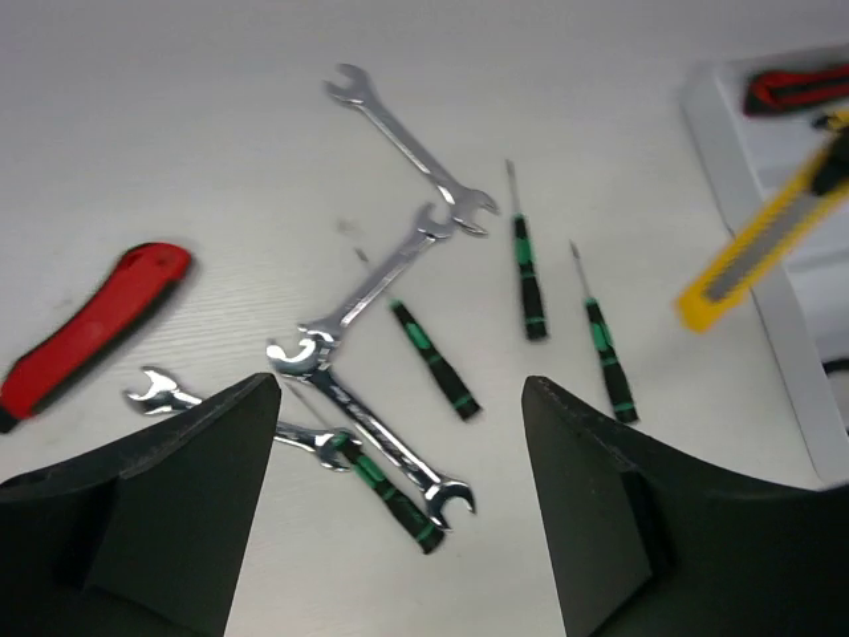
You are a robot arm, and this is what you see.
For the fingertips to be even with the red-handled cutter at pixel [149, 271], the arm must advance 155 millimeters.
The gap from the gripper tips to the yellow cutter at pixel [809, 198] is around 222 millimeters.
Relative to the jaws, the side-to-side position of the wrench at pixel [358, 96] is 43 millimeters to the left.
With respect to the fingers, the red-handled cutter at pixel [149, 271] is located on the left.
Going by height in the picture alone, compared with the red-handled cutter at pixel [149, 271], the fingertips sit lower.
